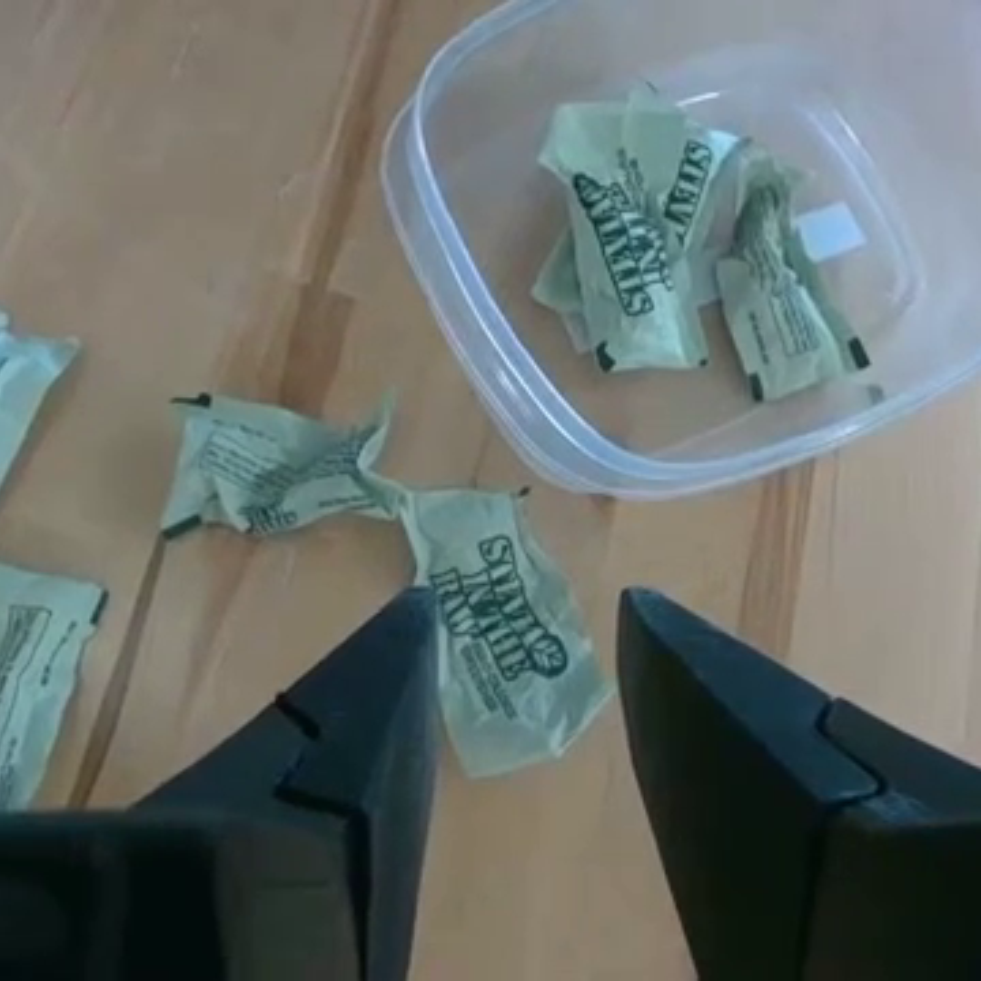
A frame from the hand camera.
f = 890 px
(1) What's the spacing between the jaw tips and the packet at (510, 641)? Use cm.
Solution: About 6.3cm
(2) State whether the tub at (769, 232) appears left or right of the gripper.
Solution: Right
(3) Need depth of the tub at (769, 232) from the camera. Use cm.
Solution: About 19.6cm
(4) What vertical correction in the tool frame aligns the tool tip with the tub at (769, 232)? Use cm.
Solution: 4.0cm up
